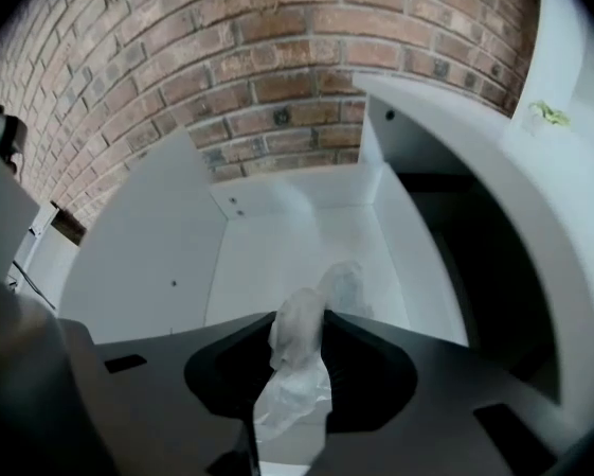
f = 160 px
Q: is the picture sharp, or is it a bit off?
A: it's a bit soft and blurry, with strong fisheye distortion and dark corners.
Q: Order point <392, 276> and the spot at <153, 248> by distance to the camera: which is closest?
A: The spot at <153, 248>.
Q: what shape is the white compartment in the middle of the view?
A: it's an open box shape with a roughly rectangular bottom.
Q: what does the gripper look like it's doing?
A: handling a crumpled, see-through plastic-like piece
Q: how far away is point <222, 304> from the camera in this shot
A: 8.7 in.
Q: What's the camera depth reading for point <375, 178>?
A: 9.4 in.
